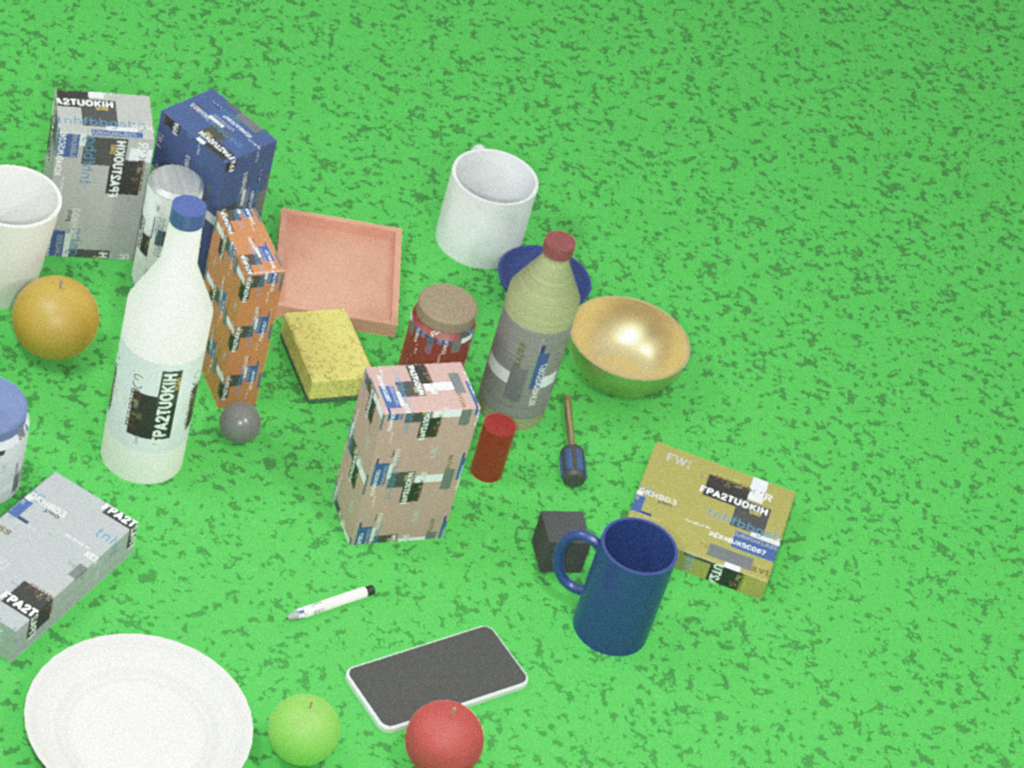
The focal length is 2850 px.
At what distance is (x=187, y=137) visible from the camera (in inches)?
108.11

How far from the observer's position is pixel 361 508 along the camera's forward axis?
8.453 ft

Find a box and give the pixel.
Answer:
(54,557)

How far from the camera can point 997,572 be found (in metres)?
2.777

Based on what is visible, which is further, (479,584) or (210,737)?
(479,584)

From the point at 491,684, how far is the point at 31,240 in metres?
0.611

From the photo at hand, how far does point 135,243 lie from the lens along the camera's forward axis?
9.234 feet

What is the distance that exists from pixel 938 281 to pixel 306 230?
0.699 m

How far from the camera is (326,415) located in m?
2.728

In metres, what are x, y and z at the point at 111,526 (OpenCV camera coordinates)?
(-0.352, 0.125, 2.502)

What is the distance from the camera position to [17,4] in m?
3.096

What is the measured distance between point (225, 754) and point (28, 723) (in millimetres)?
165

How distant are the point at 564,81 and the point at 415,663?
93.2 cm

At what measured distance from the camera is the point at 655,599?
2542 mm

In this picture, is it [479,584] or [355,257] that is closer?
[479,584]

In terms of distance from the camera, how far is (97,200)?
2769mm

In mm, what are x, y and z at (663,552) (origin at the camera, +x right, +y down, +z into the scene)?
(136, 152, 2564)

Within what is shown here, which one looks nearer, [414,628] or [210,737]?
[210,737]
